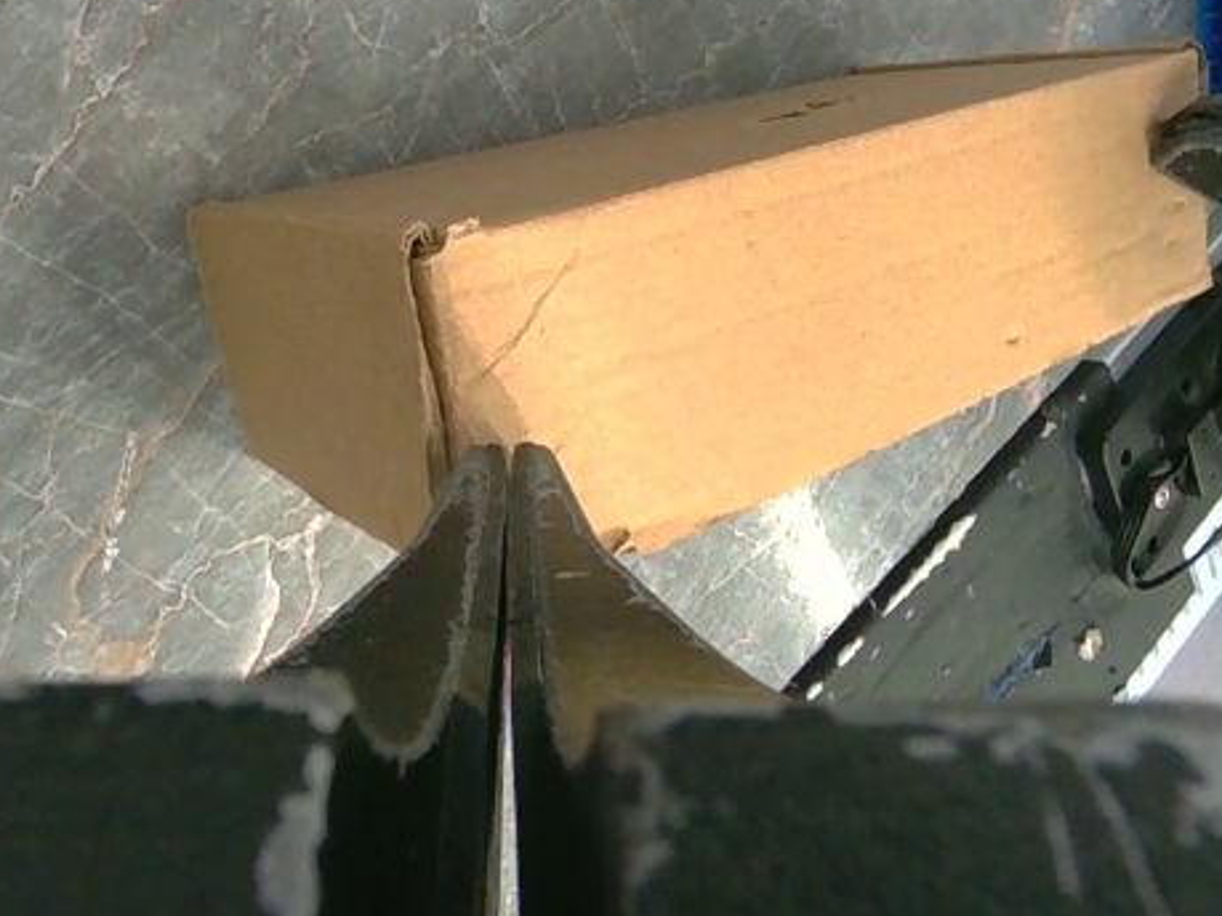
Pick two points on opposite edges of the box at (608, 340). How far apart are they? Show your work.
Physical size ≈ 19.1 cm
Edges: (241, 415), (1201, 220)
Size in pixels = √((1201 − 241)² + (415 − 220)²) = 980 px
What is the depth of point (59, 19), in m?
0.200
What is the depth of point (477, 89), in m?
0.245
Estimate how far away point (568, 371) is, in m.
0.153
